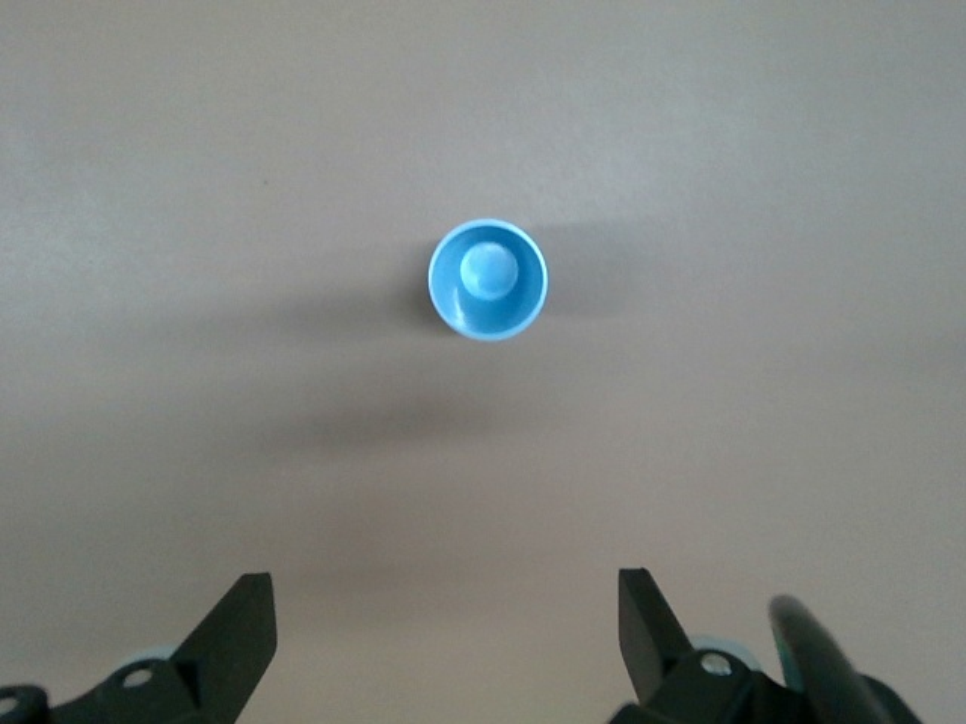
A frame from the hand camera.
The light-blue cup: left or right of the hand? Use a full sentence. To grasp the light-blue cup, the jaws have to slide right.
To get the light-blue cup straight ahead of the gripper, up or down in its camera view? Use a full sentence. Per the wrist feed, pointing the jaws at the light-blue cup needs a move up.
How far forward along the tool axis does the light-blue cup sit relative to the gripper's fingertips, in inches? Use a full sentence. To be level with the light-blue cup, the gripper must still advance 13.1 in.
